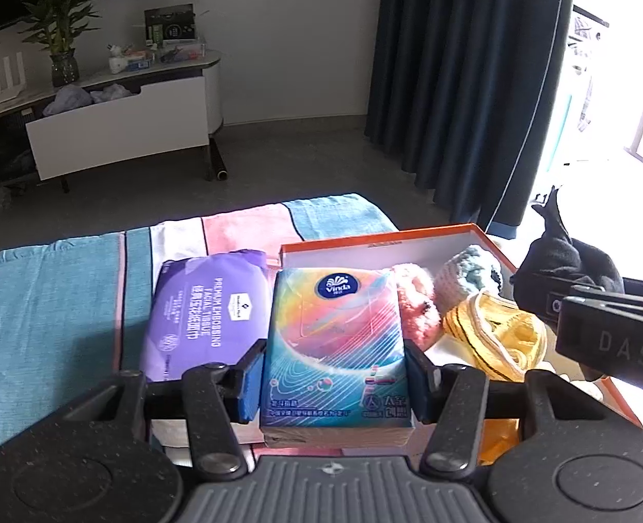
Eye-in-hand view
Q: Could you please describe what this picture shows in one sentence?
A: A black gripper is positioned around a colourful pack of tissues, with a purple pack on its left and an orange-rimmed box of soft items on its right.
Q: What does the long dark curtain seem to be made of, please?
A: Some kind of fabric
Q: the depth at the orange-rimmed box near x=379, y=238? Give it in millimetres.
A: 397mm
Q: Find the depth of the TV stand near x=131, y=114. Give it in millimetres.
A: 1002mm
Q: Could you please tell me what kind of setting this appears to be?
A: It appears to be a room inside a home, with a low cabinet, a plant and a bright opening beside a curtain.
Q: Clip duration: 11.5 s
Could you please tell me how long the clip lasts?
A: The clip lasts 11.5 seconds.
